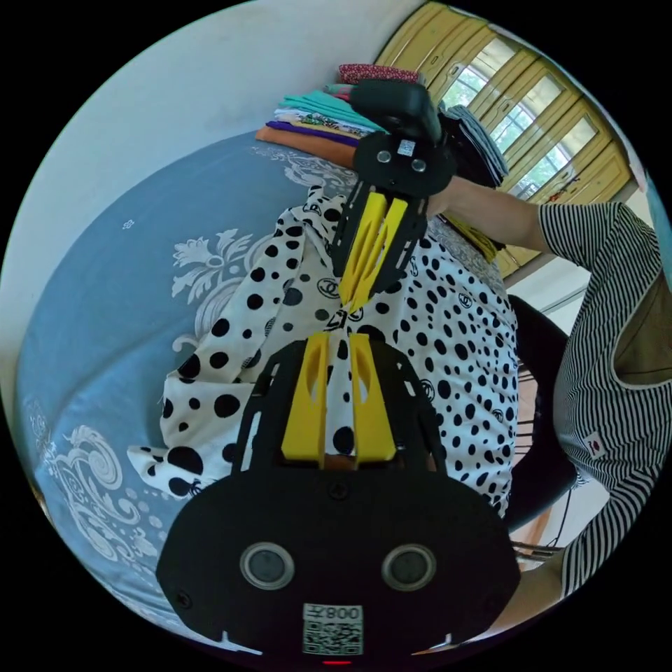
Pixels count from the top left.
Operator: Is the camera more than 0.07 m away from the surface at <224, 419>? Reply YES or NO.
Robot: YES
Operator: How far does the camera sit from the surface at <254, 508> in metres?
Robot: about 0.041 m
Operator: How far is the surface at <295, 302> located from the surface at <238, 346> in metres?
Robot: about 0.096 m
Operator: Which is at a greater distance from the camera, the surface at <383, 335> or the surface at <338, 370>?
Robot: the surface at <383, 335>
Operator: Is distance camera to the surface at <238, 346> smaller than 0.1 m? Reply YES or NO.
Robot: NO
